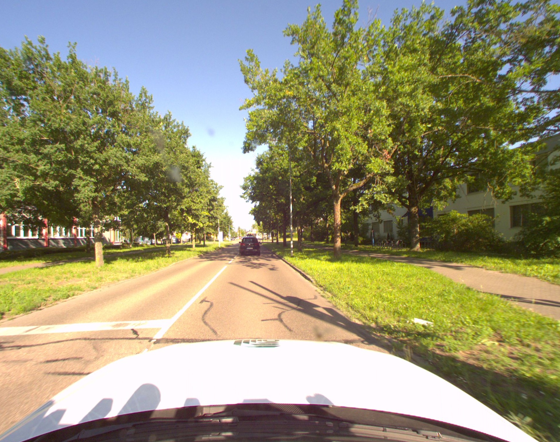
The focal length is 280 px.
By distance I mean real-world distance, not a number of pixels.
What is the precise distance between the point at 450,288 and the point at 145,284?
9.35 m

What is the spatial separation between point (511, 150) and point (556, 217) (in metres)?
5.28

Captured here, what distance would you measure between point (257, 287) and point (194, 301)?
262cm

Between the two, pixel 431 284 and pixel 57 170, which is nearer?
pixel 431 284

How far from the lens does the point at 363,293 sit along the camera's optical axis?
6.95 m

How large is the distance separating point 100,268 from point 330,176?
12905 millimetres

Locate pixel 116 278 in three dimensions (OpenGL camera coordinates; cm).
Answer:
(-669, -231, -1060)

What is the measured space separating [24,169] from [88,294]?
21.6ft

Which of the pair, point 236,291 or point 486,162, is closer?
point 236,291

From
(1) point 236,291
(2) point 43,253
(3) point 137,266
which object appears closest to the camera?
(1) point 236,291

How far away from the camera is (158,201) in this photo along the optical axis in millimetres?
24309

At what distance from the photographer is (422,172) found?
21.9m

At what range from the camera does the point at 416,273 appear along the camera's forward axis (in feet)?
33.0

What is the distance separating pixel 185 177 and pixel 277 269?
6.60 metres

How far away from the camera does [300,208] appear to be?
73.9 ft

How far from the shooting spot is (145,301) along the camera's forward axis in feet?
21.8

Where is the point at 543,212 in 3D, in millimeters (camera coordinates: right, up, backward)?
(14941, 403, -17709)

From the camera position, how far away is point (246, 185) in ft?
87.6

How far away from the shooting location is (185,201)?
81.4 ft

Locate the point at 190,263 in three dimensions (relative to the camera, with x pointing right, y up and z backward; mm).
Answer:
(-6313, -2897, -18896)

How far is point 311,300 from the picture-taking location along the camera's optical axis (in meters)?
7.07

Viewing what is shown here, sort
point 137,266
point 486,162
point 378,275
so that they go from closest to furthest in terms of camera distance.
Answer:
point 378,275
point 137,266
point 486,162

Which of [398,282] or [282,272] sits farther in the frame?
[282,272]
